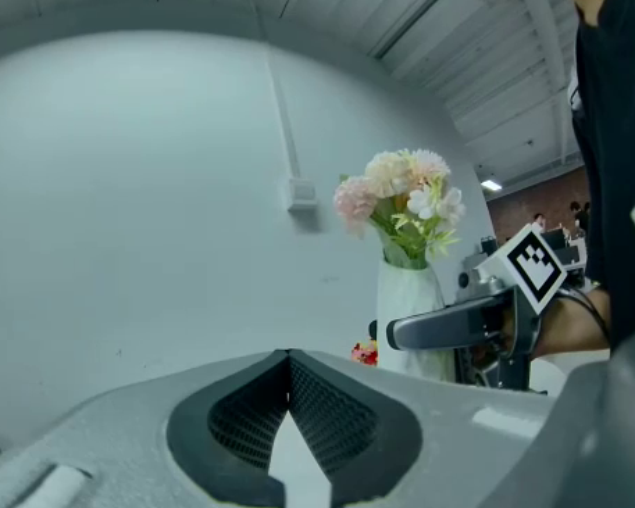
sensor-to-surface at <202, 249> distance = 468 millimeters
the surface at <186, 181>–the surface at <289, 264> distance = 362 millimeters
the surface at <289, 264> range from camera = 576 millimeters
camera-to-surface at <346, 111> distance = 858 millimeters
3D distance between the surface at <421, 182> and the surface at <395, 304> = 112 millimeters
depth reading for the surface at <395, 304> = 189 millimeters
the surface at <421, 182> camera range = 172 millimeters
